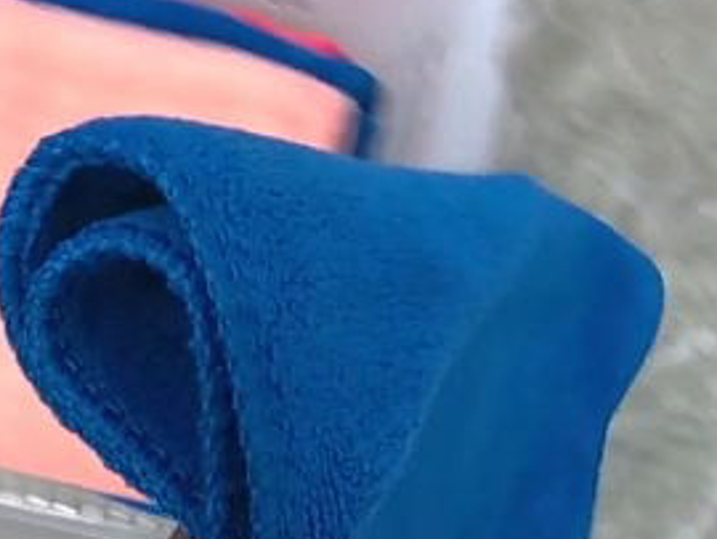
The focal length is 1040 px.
Of point <333, 407> and point <646, 179>, which one is farther from the camera?
Point <646, 179>.
Of the two, point <112, 529> and point <118, 306>, which one is farther back?
Point <112, 529>.
What's the range from the camera to point <699, 203>?
About 15.4 inches.
How far would I have to move to get from point <333, 407> to point <187, 192> in a straight line?
About 1.1 inches.
How far away does point <370, 343> sit from the point where this was shot?
About 4.9 inches.
What distance separates point <187, 192> from the camera?
About 4.4 inches.
How far from point <646, 179> is point <112, 529>?
About 9.1 inches.
